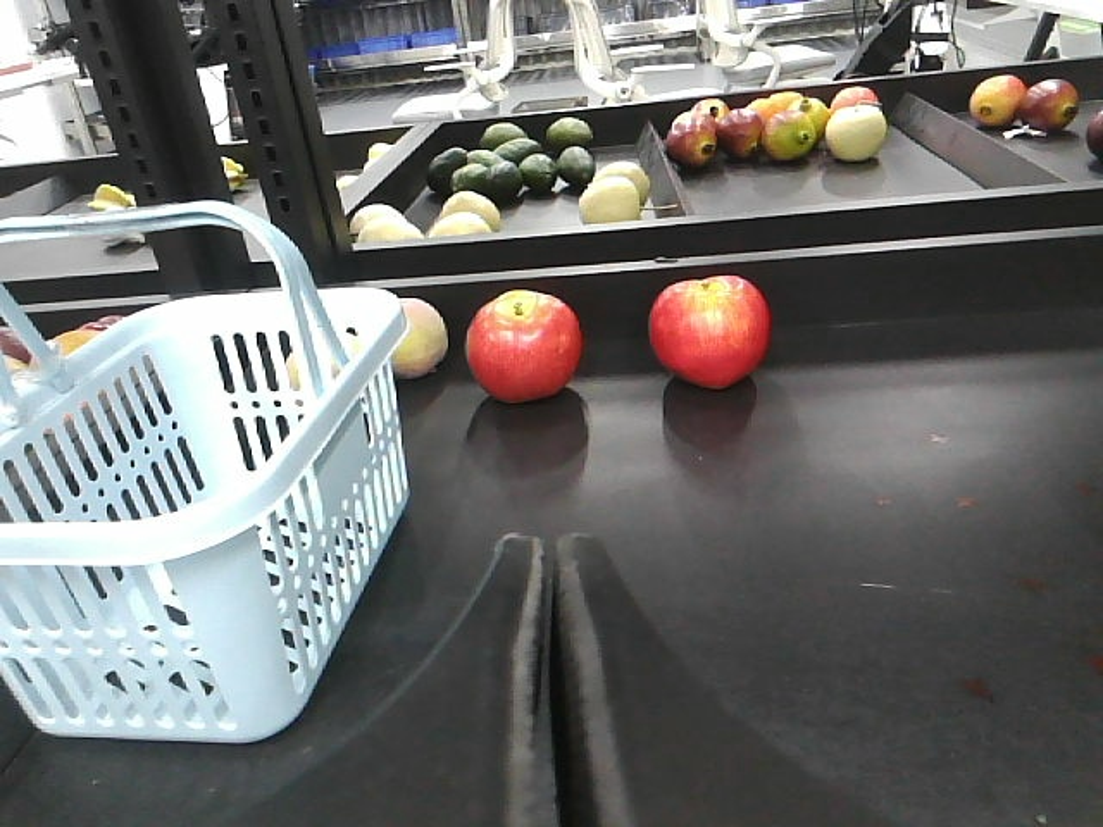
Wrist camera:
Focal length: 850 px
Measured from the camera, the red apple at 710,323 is 0.667m away.
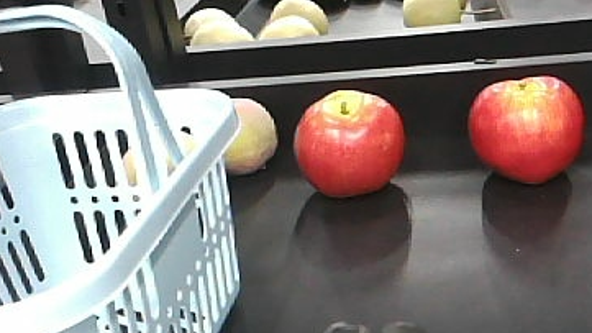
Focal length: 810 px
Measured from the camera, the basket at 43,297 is 0.345m away.
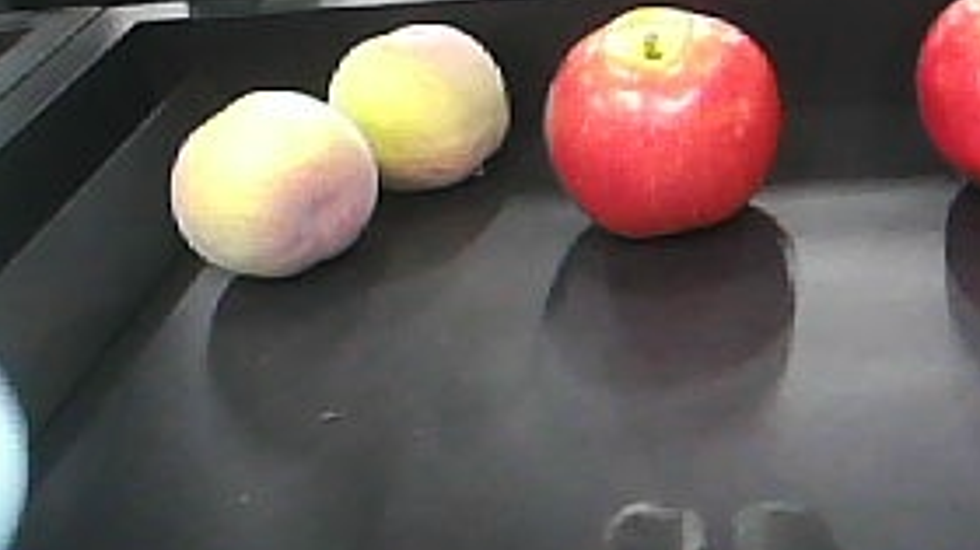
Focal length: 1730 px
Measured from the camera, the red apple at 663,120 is 0.682m away.
